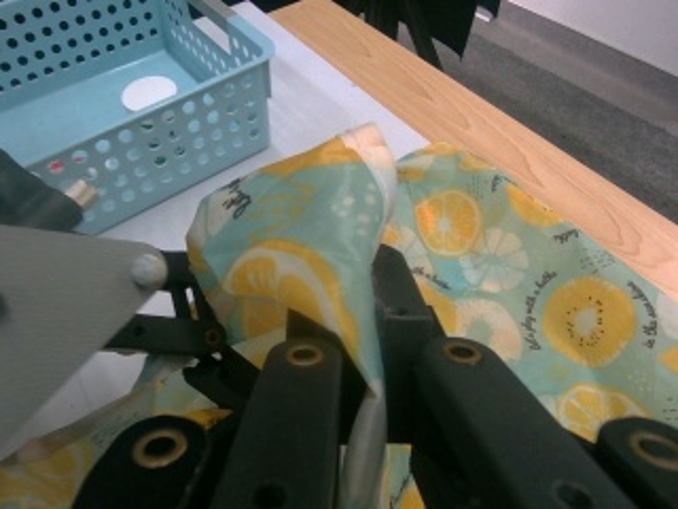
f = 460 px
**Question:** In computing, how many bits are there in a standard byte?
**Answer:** Eight bits

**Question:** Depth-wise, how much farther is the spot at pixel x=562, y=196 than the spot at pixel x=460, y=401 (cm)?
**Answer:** 30.9 cm

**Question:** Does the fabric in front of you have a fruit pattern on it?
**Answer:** Yes, it does.

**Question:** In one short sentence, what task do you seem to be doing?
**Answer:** I seem to be picking up or folding a patterned cloth on a table.

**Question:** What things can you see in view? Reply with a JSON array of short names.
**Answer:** ["blue plastic basket", "fruit-patterned cloth", "black gripper fingers", "table with a wooden edge", "grey floor"]

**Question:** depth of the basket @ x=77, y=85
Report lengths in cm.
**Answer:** 42.1 cm

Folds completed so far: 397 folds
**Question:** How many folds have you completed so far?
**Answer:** 397 folds

